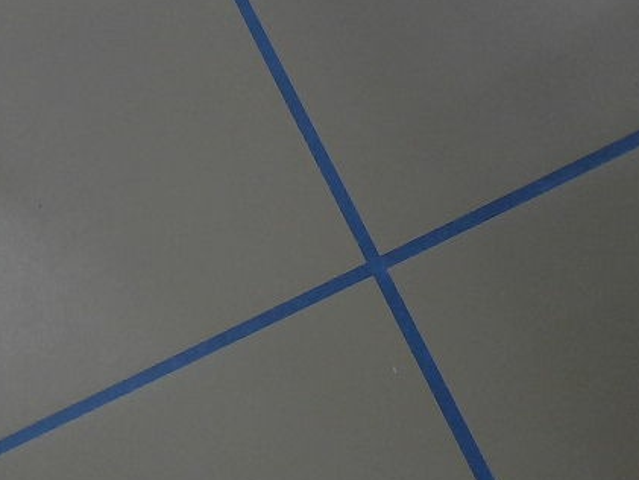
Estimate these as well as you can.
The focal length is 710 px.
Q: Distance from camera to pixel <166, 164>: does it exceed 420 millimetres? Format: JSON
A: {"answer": true}
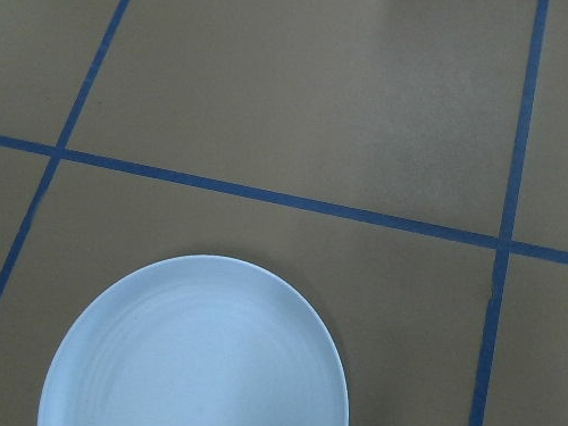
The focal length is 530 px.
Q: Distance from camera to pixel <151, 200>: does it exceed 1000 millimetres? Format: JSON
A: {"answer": false}
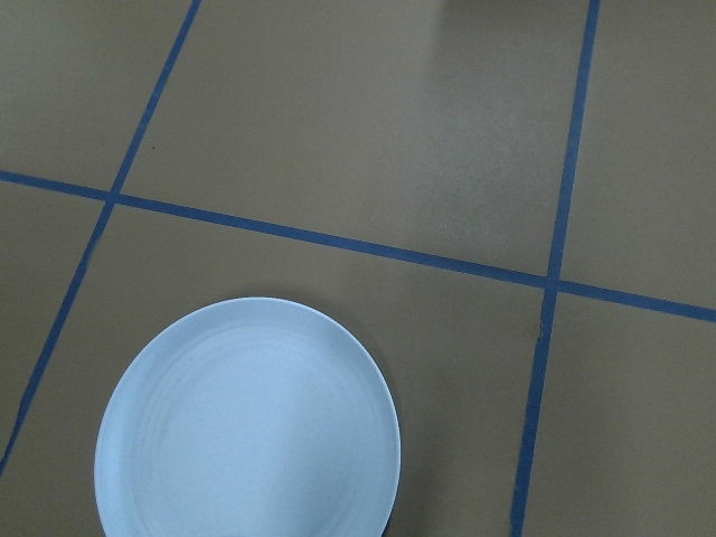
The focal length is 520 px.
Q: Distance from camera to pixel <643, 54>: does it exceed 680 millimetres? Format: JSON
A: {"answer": false}
